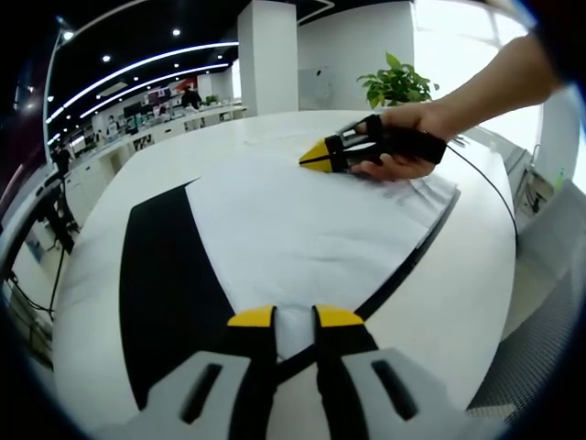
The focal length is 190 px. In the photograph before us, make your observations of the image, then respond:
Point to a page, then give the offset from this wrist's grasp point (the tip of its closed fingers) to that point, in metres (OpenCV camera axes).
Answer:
(291, 188), offset (-0.008, -0.099, 0.131)

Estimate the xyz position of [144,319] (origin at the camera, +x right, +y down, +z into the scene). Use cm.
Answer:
(-12.5, 8.3, 10.7)

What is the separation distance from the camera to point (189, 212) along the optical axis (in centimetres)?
22.4

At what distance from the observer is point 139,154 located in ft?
1.991

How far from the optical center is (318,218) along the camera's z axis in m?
0.195

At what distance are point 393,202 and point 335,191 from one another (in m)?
0.073

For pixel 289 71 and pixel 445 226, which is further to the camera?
pixel 289 71

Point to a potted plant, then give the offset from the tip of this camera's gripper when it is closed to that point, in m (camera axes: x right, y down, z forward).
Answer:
(396,84), offset (0.446, -0.661, 0.499)

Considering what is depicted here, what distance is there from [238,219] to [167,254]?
0.290 feet

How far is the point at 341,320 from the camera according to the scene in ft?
0.295

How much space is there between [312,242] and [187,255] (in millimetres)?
122

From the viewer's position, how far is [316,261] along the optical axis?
15.3 cm

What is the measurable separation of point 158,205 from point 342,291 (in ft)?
0.921

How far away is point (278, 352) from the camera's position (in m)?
0.098

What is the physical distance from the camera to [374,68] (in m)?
1.950

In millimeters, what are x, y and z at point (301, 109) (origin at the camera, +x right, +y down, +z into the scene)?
(129, -2179, 3370)

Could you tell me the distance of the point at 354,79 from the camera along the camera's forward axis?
2.276 metres

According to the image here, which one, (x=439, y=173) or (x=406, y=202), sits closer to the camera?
(x=406, y=202)

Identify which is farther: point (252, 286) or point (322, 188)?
point (322, 188)
